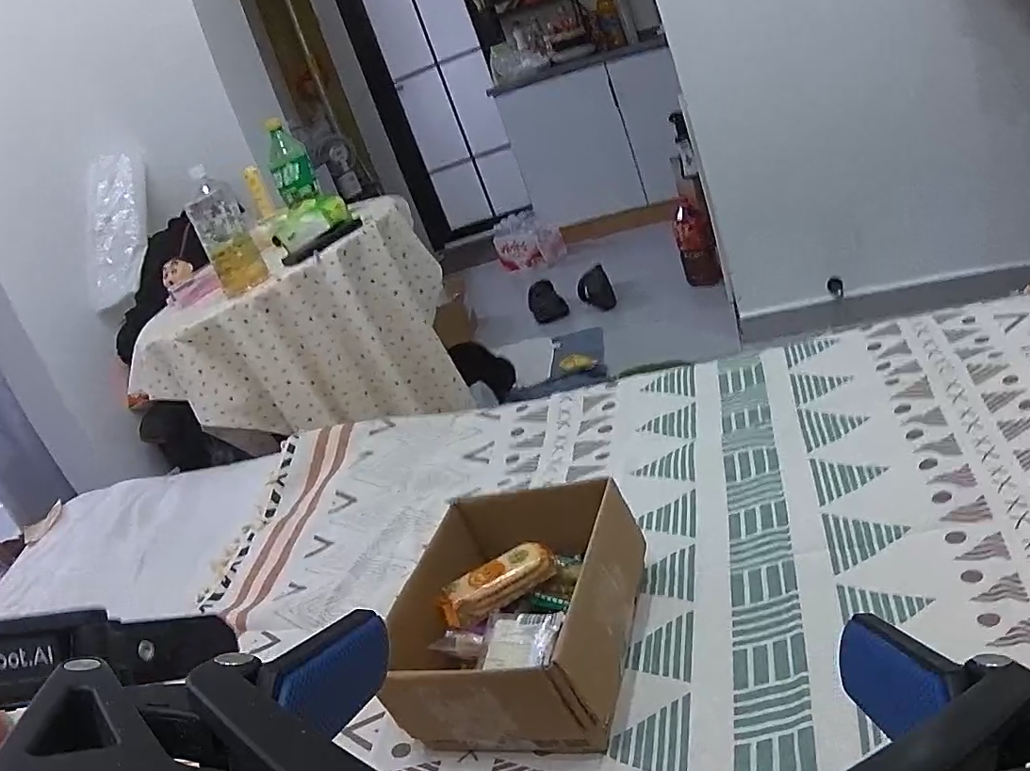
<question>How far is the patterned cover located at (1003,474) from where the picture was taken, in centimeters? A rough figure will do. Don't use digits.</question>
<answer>Fifty-five centimetres.</answer>
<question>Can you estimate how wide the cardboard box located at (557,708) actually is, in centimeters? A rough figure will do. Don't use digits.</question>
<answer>Eighteen centimetres.</answer>
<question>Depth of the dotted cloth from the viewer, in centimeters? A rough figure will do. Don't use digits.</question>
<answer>One hundred eight centimetres.</answer>
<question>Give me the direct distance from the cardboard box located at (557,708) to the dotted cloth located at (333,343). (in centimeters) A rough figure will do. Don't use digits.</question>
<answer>Eighty-six centimetres.</answer>
